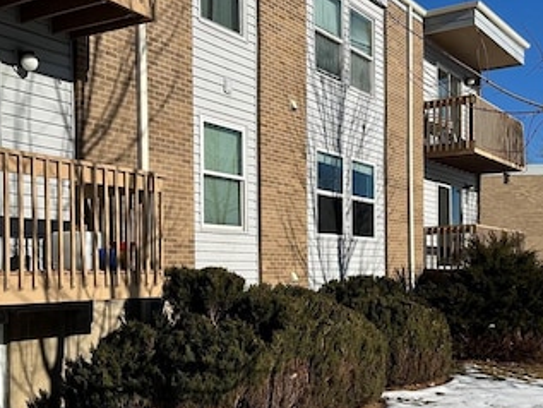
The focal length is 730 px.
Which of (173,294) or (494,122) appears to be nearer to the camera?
(173,294)

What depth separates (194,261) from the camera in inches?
381

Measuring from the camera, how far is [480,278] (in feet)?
44.1

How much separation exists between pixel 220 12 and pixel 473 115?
7.67 meters

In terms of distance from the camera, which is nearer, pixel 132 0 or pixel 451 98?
pixel 132 0

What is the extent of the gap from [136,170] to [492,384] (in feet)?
21.2

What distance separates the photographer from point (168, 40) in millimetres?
9570

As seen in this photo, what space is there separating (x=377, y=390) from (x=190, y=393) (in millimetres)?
3070

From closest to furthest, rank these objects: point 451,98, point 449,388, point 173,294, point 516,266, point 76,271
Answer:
point 76,271 < point 173,294 < point 449,388 < point 516,266 < point 451,98

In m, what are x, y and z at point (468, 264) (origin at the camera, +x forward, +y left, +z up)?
(13.97, -3.75, -1.17)

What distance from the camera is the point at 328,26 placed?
43.9 ft

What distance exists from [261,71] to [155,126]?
2.81 metres

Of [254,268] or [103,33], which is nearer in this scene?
[103,33]

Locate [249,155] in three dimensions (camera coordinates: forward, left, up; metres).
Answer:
(11.03, 0.34, 0.72)

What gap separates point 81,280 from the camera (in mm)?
6549

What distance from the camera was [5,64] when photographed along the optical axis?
7442 mm

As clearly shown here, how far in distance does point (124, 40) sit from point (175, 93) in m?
1.01

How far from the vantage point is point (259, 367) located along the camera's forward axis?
6.97m

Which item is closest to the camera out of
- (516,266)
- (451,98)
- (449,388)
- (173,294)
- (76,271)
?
(76,271)

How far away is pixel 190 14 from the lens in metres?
10.1

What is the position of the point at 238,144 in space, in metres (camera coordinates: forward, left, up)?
(10.91, 0.48, 0.86)

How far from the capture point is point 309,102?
12.6 metres

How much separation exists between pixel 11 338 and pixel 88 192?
1685 mm
